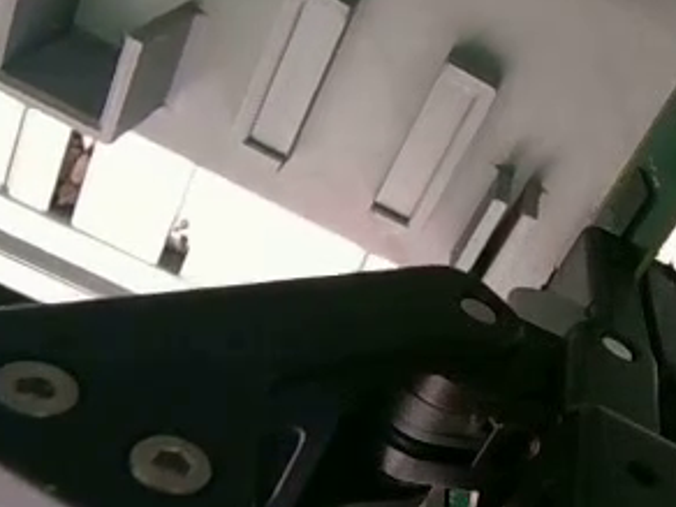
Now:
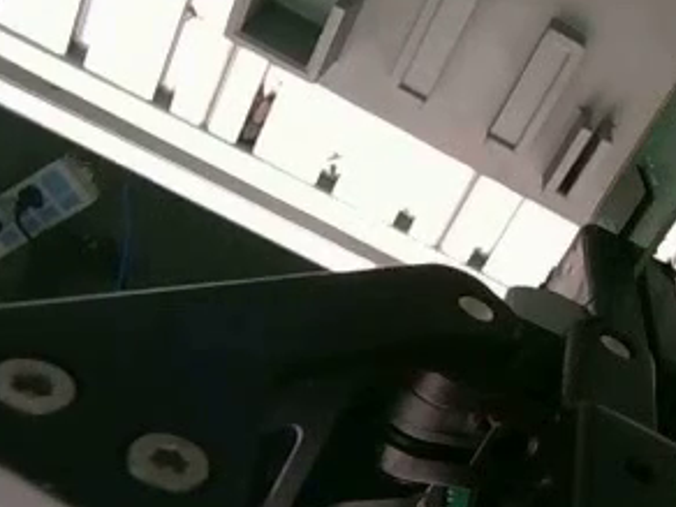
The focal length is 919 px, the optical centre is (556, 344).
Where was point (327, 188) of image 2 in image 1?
[174, 267]
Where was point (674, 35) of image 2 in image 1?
[621, 71]
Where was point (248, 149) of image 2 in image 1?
[65, 218]
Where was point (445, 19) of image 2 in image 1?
[303, 51]
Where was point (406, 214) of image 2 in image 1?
hidden
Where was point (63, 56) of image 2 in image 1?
out of view
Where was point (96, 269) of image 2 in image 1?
hidden
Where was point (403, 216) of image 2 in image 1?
hidden
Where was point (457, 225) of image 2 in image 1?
hidden
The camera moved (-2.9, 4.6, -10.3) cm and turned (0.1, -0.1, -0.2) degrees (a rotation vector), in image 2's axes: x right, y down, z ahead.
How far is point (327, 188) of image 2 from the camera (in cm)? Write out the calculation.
Same point in image 1: (174, 267)
Lens distortion: small
Without the rotation = (174, 267) rotated by (-0.1, 0.1, 0.2) degrees = (176, 267)
Disparity in x = 176 - 327 = -151 px
Pixels from centre = 176 - 556 = -380 px
Depth = (focal length × move right - pixels from centre × move ahead) / disparity = (919 × (-2.9) - (-380) × (-10.3)) / (-151) = (-2665.1 - 3914) / (-151) = -6579.1 / (-151) = 43.6 cm
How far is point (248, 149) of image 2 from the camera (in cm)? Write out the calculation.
Same point in image 1: (65, 218)
Lens distortion: small
Without the rotation = (65, 218) rotated by (-0.1, 0.1, 0.2) degrees = (68, 218)
Disparity in x = 68 - 248 = -180 px
Pixels from centre = 68 - 556 = -488 px
Depth = (focal length × move right - pixels from centre × move ahead) / disparity = (919 × (-2.9) - (-488) × (-10.3)) / (-180) = (-2665.1 - 5026.4) / (-180) = -7691.5 / (-180) = 42.7 cm
